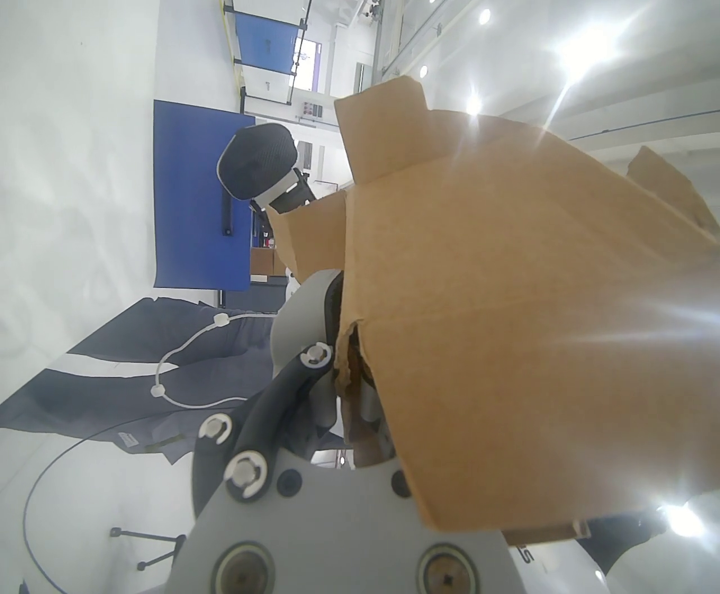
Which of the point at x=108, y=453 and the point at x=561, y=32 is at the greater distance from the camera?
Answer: the point at x=561, y=32
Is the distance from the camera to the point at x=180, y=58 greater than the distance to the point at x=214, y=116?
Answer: yes
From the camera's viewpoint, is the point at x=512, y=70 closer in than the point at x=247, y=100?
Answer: yes
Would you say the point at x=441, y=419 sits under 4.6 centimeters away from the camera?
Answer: no
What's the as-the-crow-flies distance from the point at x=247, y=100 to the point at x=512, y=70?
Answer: 487 centimeters
